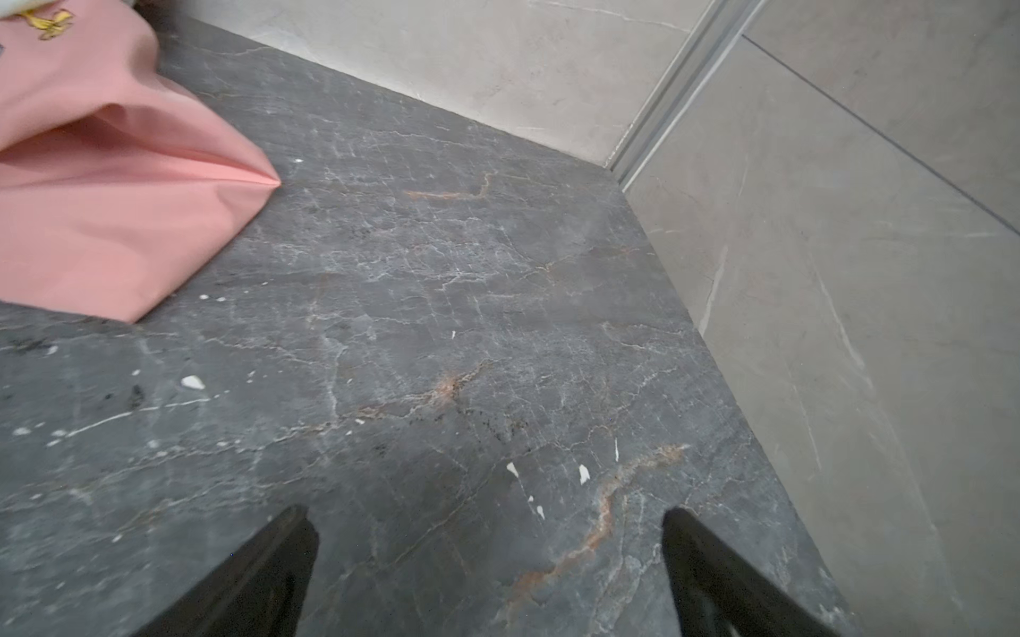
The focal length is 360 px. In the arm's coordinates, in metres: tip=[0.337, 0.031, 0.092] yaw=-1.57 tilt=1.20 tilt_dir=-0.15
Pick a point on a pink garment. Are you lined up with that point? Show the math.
Pink garment: pixel (110, 209)
Spot straight below the gripper: (414, 568)
Gap right in the image ≈ -0.167 m
Gap up in the image ≈ 0.123 m
Image right, in the arm's axes = (cos(yaw), sin(yaw)) = (cos(-1.57), sin(-1.57)) = (0.001, -1.000)
Image up, in the arm's axes = (-sin(yaw), cos(yaw)) = (1.000, 0.001)
Move = gap right * image right + gap up * image up = -0.167 * (0.001, -1.000) + 0.123 * (1.000, 0.001) = (0.123, 0.167) m
Target = tip + move = (0.337, 0.031) + (0.123, 0.167) = (0.460, 0.198) m
Distance to move = sqrt(0.123^2 + 0.167^2) = 0.207 m
Lined up (within 0.02 m)? 0.207 >= 0.02, so no
